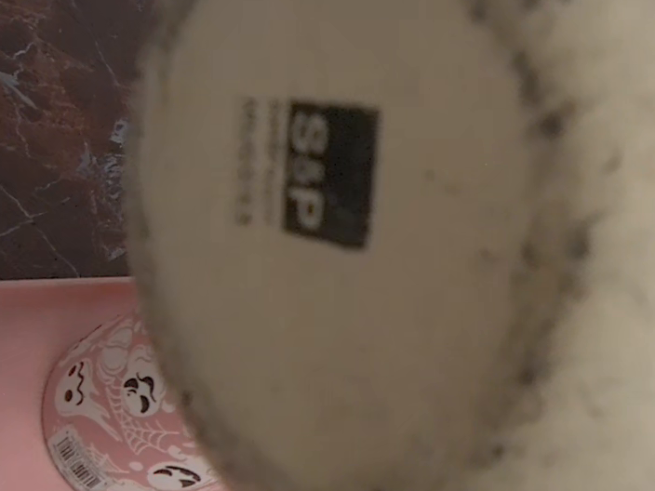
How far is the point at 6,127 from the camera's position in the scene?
0.357 metres

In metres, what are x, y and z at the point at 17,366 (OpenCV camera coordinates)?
(-0.121, 0.048, 0.305)

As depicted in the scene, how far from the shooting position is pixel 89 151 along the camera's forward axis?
1.271 ft

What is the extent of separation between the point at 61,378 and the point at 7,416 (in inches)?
0.85

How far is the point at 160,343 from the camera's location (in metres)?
0.077

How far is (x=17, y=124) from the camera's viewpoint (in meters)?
0.362

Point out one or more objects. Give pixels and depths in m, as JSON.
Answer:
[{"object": "ghost-print cup", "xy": [109, 437], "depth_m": 0.277}]

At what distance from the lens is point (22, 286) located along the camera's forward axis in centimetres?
31.2

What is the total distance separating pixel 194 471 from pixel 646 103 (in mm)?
259

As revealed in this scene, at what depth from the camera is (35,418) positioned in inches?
11.81

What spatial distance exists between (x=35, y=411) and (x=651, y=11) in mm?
304

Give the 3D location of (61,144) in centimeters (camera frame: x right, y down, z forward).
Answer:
(-12.7, -4.7, 37.5)

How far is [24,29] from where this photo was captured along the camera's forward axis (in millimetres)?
392

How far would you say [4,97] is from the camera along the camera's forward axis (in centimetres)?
36.4
